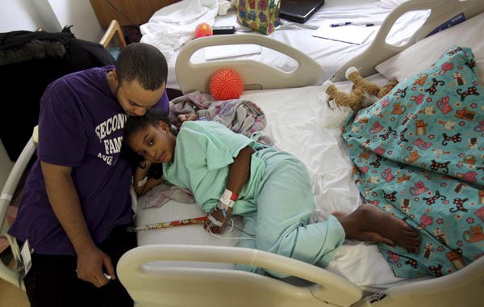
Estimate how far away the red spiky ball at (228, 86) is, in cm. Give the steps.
Opposite edges: (208, 85), (243, 85)
Actual size ≈ 21.4 cm
Size in pixels = 243 - 208 = 35 px
Focal length ≈ 300 px
Depth = focal length × actual size / size in pixels = 300 × 21.4 / 35 = 183.4 cm
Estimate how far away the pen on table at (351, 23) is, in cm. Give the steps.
Opposite edges: (330, 24), (375, 23)
Actual size ≈ 36.5 cm
Size in pixels = √((375 - 330)² + (24 - 23)²) = 45 px
Depth = focal length × actual size / size in pixels = 300 × 36.5 / 45 = 243.3 cm
